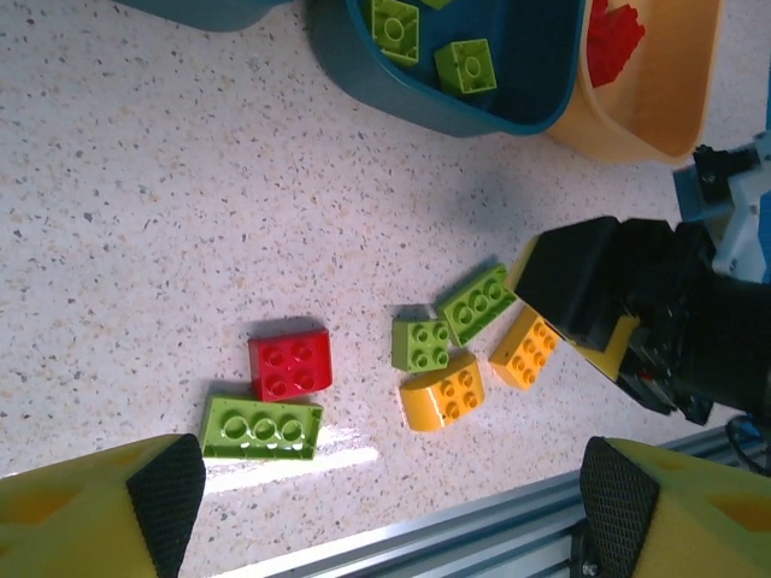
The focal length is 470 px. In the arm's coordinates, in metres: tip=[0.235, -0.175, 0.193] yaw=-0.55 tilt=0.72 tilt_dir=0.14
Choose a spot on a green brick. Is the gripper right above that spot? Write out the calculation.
Green brick: at (245, 428)
Spot straight below the gripper: (199, 342)
Error right in the image ~ 0.020 m
Error up in the image ~ -0.045 m
Image right, in the arm's axes = (cos(yaw), sin(yaw)) = (cos(-0.55), sin(-0.55)) = (0.853, -0.523)
Image up, in the arm's axes = (-sin(yaw), cos(yaw)) = (0.523, 0.853)
Move = error right * image right + error up * image up = 0.020 * (0.853, -0.523) + (-0.045) * (0.523, 0.853) = (-0.006, -0.049) m
New position = tip + move = (0.235, -0.175) + (-0.006, -0.049) = (0.229, -0.224) m
Length of the move = sqrt((-0.006)**2 + (-0.049)**2) = 0.049 m
Lined up (within 0.02 m)? 0.049 >= 0.02, so no
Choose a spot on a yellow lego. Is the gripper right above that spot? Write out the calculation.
Yellow lego: at (437, 397)
Spot straight below the gripper: (199, 342)
Error right in the image ~ 0.143 m
Error up in the image ~ -0.045 m
Image right, in the arm's axes = (cos(yaw), sin(yaw)) = (cos(-0.55), sin(-0.55)) = (0.853, -0.523)
Image up, in the arm's axes = (-sin(yaw), cos(yaw)) = (0.523, 0.853)
Move = error right * image right + error up * image up = 0.143 * (0.853, -0.523) + (-0.045) * (0.523, 0.853) = (0.098, -0.113) m
New position = tip + move = (0.235, -0.175) + (0.098, -0.113) = (0.333, -0.288) m
Length of the move = sqrt(0.098**2 + (-0.113)**2) = 0.150 m
Lined up (within 0.02 m)? 0.150 >= 0.02, so no
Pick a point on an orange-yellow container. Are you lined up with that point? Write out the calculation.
Orange-yellow container: at (646, 114)
Spot straight below the gripper: (199, 342)
Error right in the image ~ 0.374 m
Error up in the image ~ 0.176 m
Image right, in the arm's axes = (cos(yaw), sin(yaw)) = (cos(-0.55), sin(-0.55)) = (0.853, -0.523)
Image up, in the arm's axes = (-sin(yaw), cos(yaw)) = (0.523, 0.853)
Move = error right * image right + error up * image up = 0.374 * (0.853, -0.523) + 0.176 * (0.523, 0.853) = (0.411, -0.045) m
New position = tip + move = (0.235, -0.175) + (0.411, -0.045) = (0.646, -0.220) m
Length of the move = sqrt(0.411**2 + (-0.045)**2) = 0.413 m
Lined up (within 0.02 m)? 0.413 >= 0.02, so no
